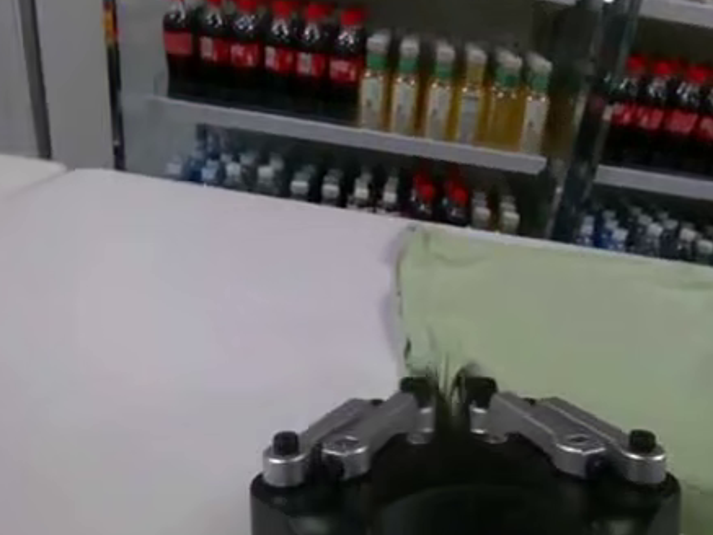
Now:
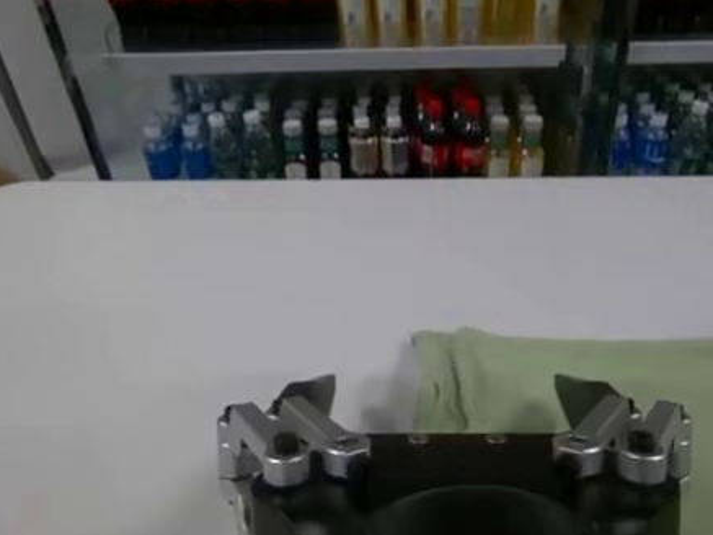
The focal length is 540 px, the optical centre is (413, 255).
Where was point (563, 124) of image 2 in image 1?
[536, 226]
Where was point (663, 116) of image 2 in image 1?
[624, 232]
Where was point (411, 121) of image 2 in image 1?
[405, 200]
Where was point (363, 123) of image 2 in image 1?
[362, 193]
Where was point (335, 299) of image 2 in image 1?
[336, 276]
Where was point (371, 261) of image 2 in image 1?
[365, 260]
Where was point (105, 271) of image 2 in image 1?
[165, 232]
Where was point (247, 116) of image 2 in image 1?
[261, 170]
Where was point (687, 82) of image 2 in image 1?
[647, 208]
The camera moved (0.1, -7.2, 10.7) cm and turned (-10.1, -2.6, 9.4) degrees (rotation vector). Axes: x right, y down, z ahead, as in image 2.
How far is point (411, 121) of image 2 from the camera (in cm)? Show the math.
Match in image 1: (405, 200)
Lens distortion: small
Without the rotation = (405, 200) rotated by (10.1, 2.6, -9.4) degrees = (412, 102)
Disparity in y = 102 - 121 = -19 px
Pixels from centre = 102 - 255 = -153 px
Depth = (focal length * move down - pixels from centre * move ahead) / disparity = (540 * (-7.2) - (-153) * 10.7) / (-19) = (-3888 - (-1637.1)) / (-19) = -2250.9 / (-19) = 118.5 cm
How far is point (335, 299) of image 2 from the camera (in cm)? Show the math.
Match in image 1: (336, 276)
Lens distortion: small
Without the rotation = (336, 276) rotated by (10.1, 2.6, -9.4) degrees = (357, 191)
Disparity in y = 191 - 299 = -108 px
Pixels from centre = 191 - 255 = -64 px
Depth = (focal length * move down - pixels from centre * move ahead) / disparity = (540 * (-7.2) - (-64) * 10.7) / (-108) = (-3888 - (-684.8)) / (-108) = -3203.2 / (-108) = 29.7 cm
